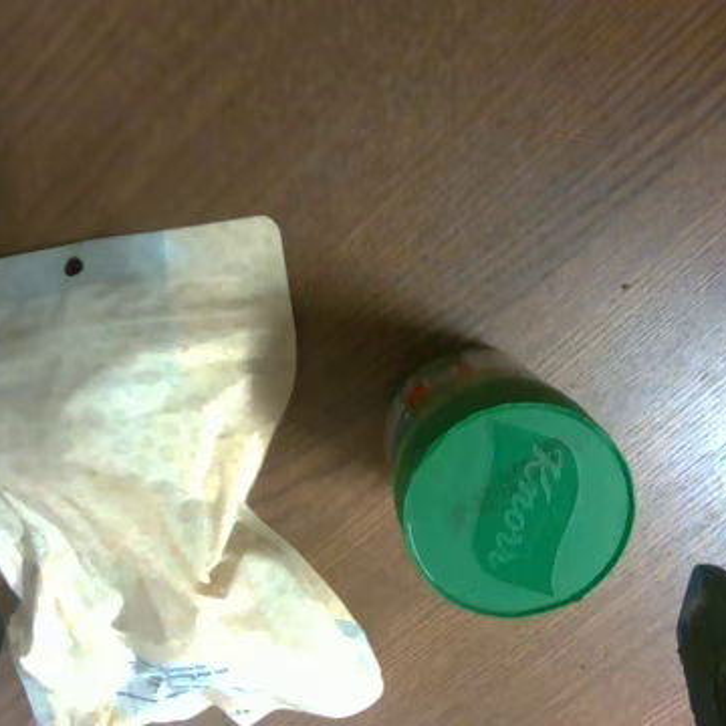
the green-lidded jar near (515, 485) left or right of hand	right
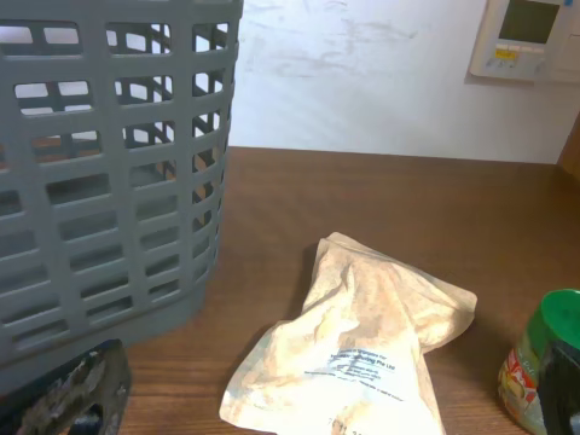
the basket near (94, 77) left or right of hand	left
